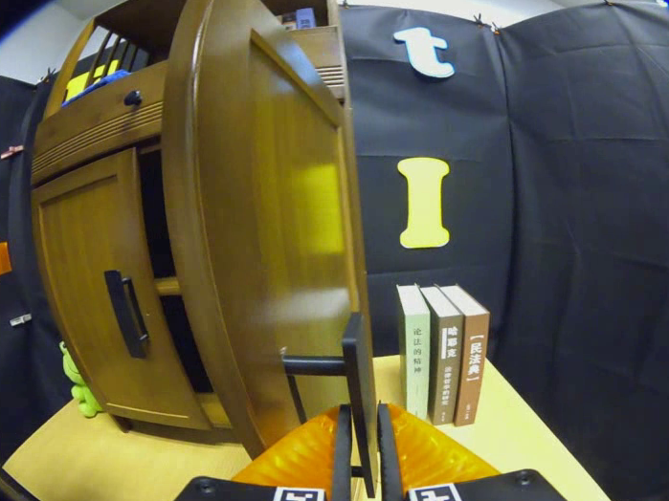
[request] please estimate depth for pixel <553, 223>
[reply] 80.3 centimeters.
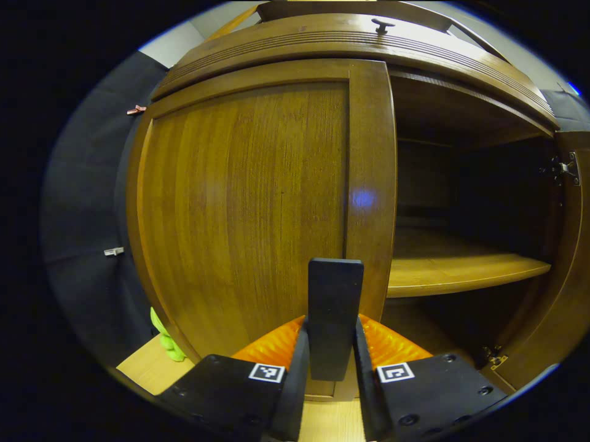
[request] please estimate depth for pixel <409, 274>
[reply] 15.2 centimeters.
